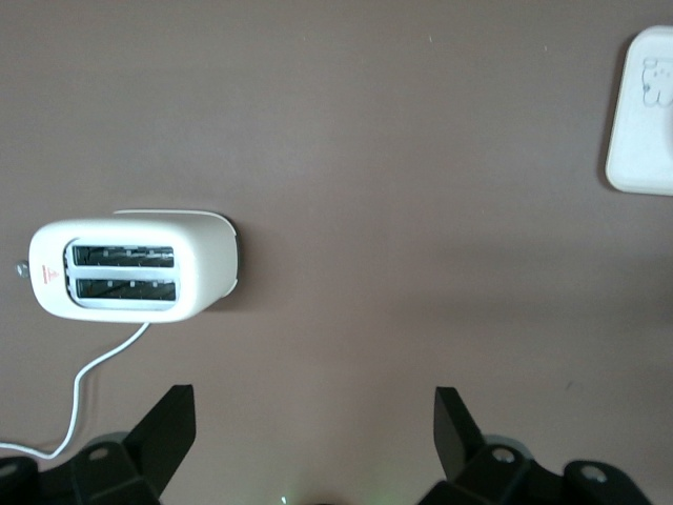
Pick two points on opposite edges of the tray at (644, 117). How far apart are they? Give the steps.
Physical size: about 21.6 cm
Edge pixels: (638, 34), (638, 193)
Apparent size = 193 - 34 = 159 px
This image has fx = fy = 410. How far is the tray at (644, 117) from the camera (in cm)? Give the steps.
Distance = focal length * physical size / apparent size = 410 * 21.6 / 159 = 55.7 cm
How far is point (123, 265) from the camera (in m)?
0.520
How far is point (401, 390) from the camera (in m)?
0.664
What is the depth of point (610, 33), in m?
0.563
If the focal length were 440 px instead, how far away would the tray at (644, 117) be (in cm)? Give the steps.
Distance = focal length * physical size / apparent size = 440 * 21.6 / 159 = 59.8 cm
